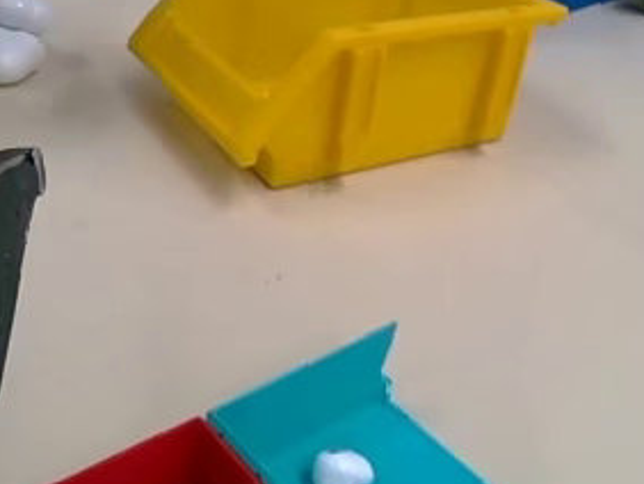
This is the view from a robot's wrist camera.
What's the camera's distance to pixel (x=343, y=17), in centimeters?
51.2
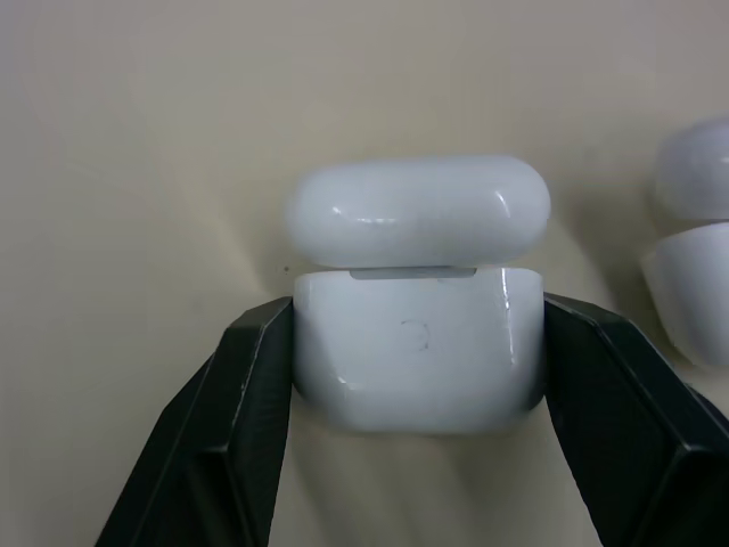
What's the camera's distance to pixel (x=273, y=307), in centimeters?
8.8
